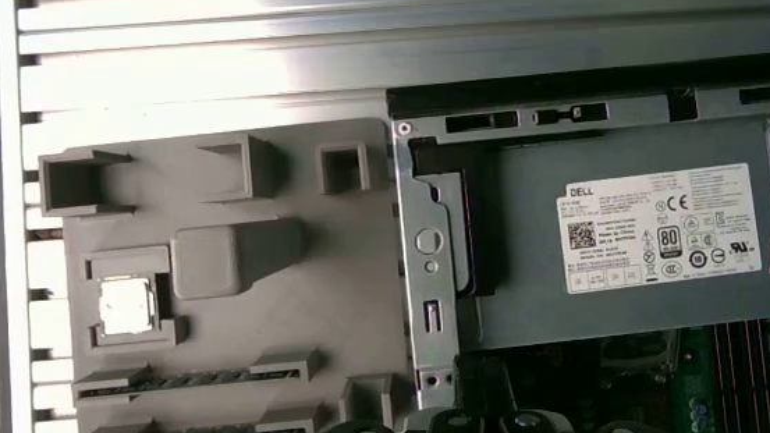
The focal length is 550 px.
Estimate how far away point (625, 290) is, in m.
0.21
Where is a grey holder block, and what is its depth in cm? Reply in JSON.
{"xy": [73, 188], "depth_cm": 34.4}
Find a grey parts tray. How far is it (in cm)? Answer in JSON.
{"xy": [237, 284], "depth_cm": 22.5}
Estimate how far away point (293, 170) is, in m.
0.37
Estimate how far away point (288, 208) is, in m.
0.36
